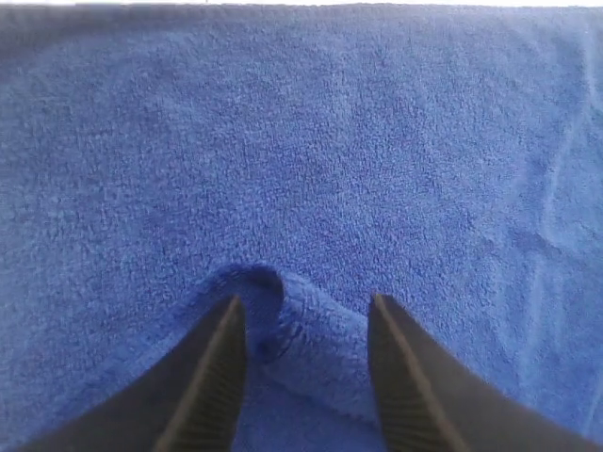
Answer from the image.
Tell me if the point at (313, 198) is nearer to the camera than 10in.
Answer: yes
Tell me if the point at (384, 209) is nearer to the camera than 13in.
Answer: yes
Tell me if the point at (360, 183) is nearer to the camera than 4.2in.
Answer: no
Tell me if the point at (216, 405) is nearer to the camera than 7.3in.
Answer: yes
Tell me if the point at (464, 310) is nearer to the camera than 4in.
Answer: no
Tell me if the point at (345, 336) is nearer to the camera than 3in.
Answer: no
